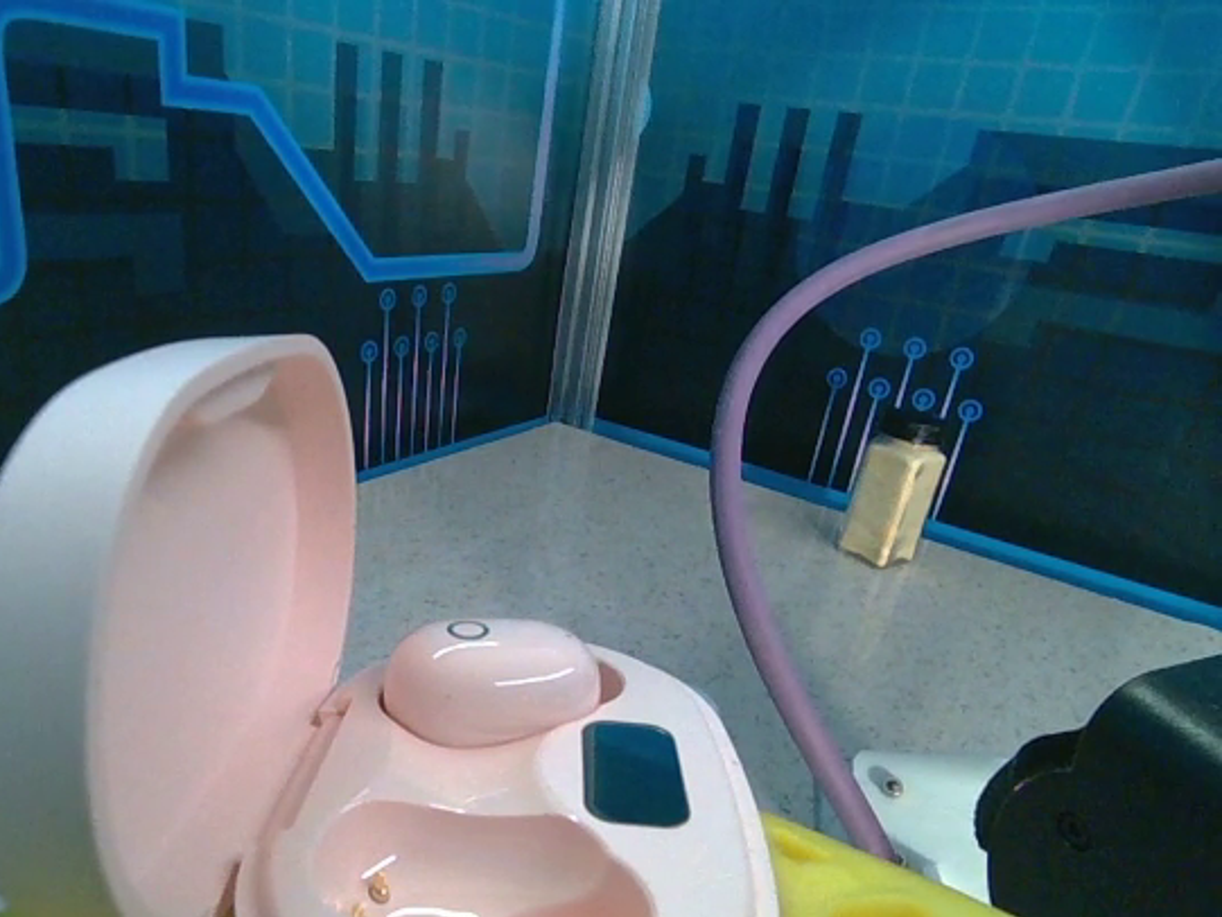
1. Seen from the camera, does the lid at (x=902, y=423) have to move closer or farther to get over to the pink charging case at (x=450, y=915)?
closer
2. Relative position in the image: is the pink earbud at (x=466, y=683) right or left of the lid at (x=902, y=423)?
left
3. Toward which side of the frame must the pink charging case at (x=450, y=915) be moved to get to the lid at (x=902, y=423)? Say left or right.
right
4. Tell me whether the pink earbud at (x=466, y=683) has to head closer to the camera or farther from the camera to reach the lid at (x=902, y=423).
farther
